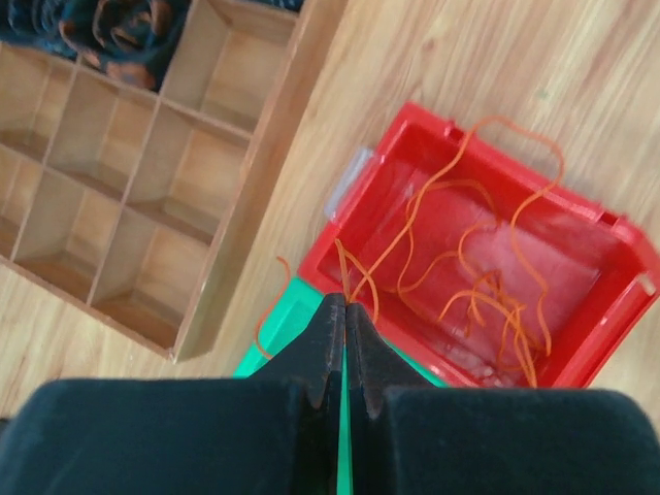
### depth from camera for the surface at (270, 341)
0.27 meters

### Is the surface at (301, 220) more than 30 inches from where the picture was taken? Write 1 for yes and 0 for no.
0

